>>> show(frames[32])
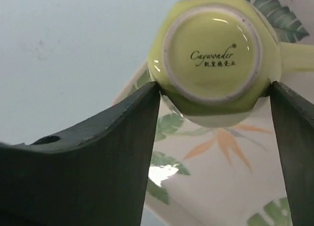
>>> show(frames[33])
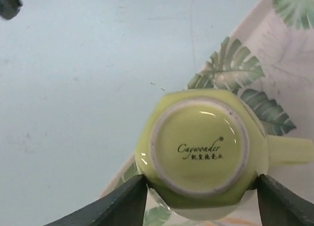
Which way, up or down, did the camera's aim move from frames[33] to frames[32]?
Down.
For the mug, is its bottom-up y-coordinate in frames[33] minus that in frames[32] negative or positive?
Negative.
